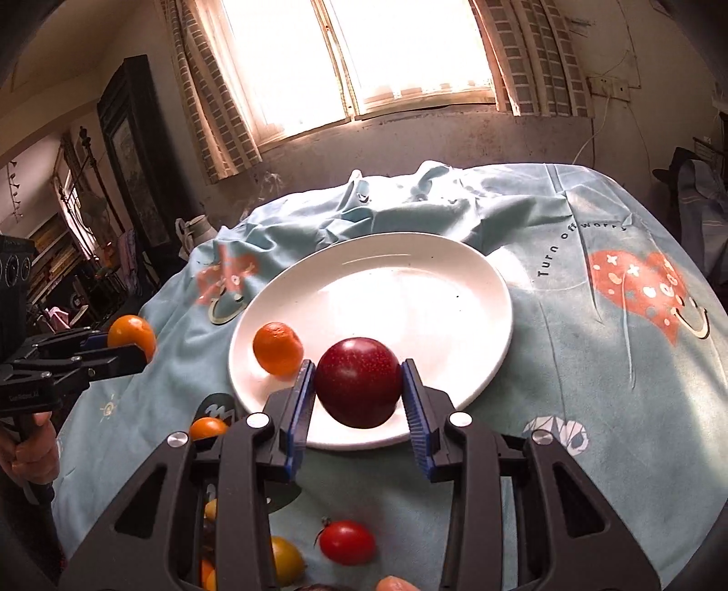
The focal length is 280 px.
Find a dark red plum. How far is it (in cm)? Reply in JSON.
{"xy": [358, 382], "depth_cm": 10.5}
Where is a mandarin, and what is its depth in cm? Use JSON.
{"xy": [277, 347], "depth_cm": 21.4}
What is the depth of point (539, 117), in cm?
68.0
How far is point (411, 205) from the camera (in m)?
0.373
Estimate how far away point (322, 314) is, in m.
0.290
